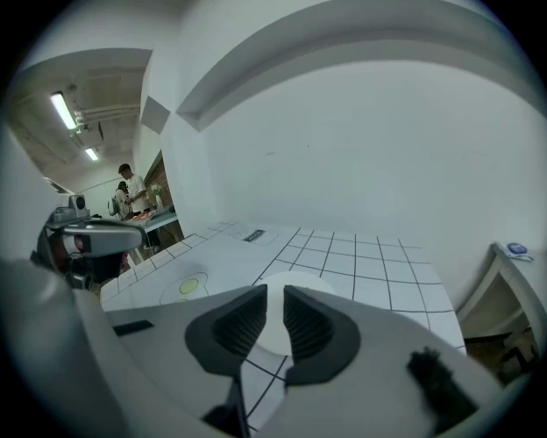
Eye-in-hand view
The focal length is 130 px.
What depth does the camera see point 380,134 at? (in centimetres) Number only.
28.4

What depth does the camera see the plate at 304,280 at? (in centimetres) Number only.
24.3

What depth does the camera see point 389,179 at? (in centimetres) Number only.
31.6

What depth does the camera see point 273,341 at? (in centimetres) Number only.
14.8

